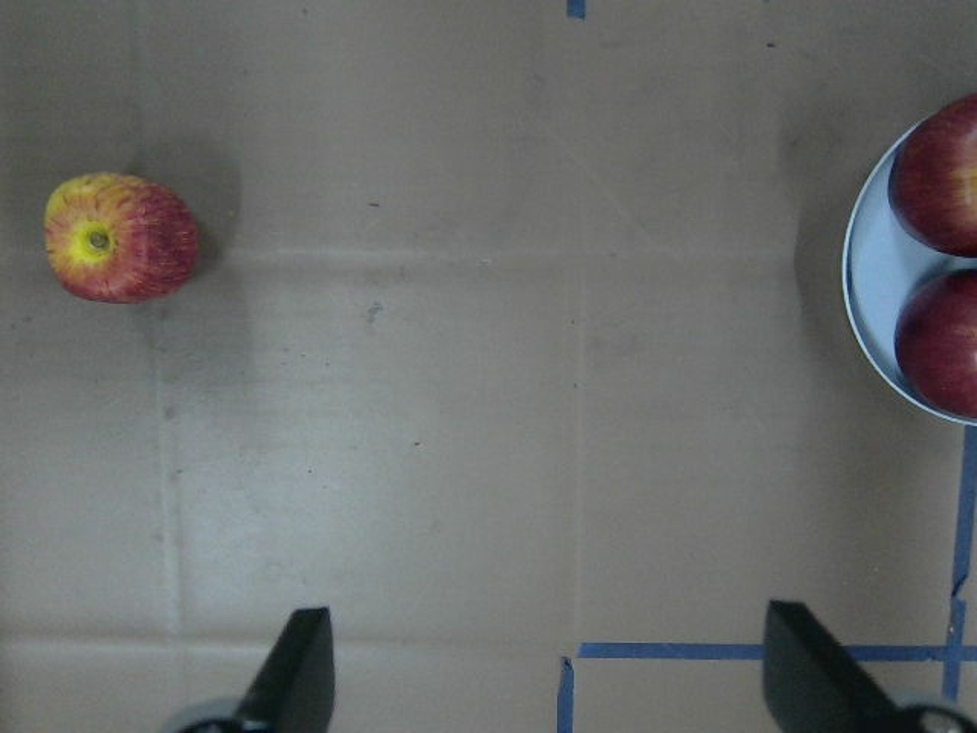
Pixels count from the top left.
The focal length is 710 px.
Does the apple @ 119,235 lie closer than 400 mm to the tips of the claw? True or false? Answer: True.
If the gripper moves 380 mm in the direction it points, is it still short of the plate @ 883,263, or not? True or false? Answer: False.
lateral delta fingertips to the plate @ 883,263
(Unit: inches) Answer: 8.1 to the right
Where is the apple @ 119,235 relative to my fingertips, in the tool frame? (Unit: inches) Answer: 7.8 to the left, 4.1 up, 7.9 forward
